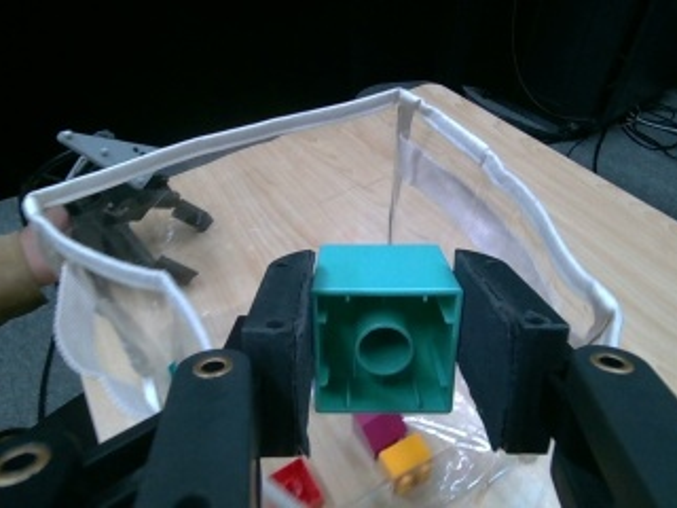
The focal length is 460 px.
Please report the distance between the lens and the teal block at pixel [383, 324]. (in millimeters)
89 millimeters
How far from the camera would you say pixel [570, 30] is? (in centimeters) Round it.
148 centimeters
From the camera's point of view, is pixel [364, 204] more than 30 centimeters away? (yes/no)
yes
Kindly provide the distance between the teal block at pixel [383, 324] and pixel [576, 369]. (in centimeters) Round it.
3 centimeters
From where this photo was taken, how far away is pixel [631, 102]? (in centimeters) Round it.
167 centimeters
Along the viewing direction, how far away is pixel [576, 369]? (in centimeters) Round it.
7 centimeters
